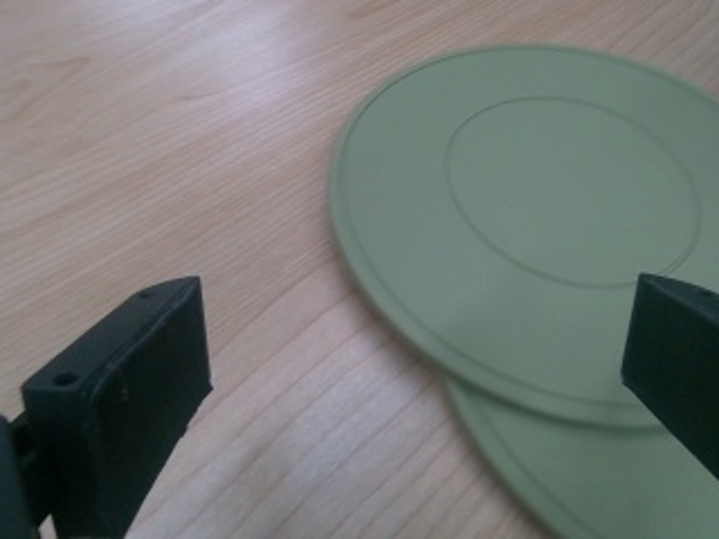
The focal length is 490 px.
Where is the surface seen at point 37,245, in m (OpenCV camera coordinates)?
(-0.105, -0.008, 0.159)

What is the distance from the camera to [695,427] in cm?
7.6

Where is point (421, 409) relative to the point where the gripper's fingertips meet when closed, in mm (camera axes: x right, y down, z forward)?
(6, 32, 22)

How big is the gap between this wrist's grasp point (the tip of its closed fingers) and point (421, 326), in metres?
0.027

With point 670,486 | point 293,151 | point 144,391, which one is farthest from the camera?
point 293,151

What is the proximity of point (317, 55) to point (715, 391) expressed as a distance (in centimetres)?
19.7

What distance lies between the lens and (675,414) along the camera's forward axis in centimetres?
8.0

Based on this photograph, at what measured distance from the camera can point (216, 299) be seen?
0.496 feet

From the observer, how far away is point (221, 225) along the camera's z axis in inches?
6.52

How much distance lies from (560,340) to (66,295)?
0.485ft

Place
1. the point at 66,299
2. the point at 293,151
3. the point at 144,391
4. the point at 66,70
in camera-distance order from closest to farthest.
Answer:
the point at 144,391
the point at 66,299
the point at 293,151
the point at 66,70

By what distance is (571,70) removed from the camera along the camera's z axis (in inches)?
7.76

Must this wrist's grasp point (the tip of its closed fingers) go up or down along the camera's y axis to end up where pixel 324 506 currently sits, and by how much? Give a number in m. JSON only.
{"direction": "down", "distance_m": 0.052}

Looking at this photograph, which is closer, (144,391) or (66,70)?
(144,391)

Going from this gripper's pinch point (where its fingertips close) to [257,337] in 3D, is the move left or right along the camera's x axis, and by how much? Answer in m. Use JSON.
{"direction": "left", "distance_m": 0.041}

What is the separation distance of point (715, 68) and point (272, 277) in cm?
22.3

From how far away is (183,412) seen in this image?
80mm

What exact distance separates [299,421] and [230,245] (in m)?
0.063

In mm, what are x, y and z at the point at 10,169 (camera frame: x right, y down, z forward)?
(-126, -36, 176)

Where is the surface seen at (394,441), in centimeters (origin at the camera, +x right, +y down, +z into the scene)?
(0.9, 4.6, 13.1)

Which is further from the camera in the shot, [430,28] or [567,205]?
[430,28]

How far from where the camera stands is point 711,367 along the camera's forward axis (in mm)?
73

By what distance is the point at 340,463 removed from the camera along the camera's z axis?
12.7 cm

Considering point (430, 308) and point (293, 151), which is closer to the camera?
point (430, 308)

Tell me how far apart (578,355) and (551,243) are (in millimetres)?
37

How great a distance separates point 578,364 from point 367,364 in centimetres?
5.8

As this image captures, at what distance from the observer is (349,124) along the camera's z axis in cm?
18.1
